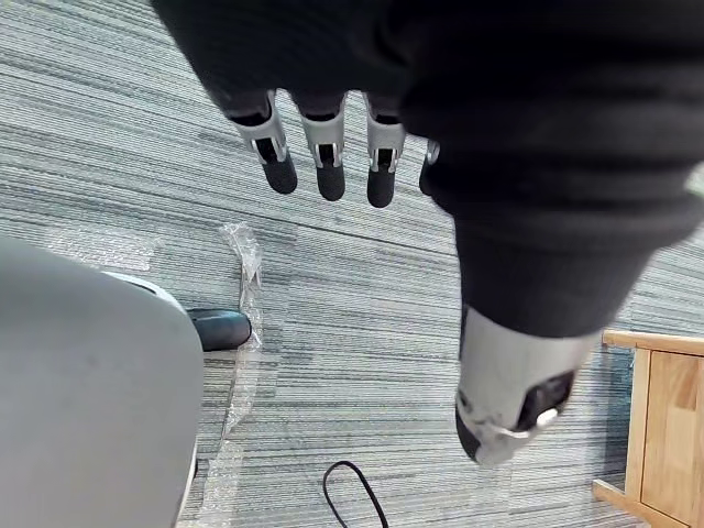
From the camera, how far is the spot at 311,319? roughly 61.7 cm
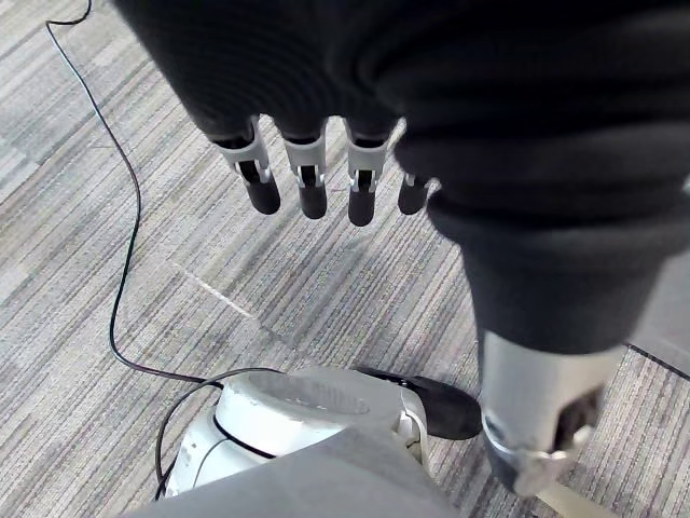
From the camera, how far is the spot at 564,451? roughly 9.4 cm
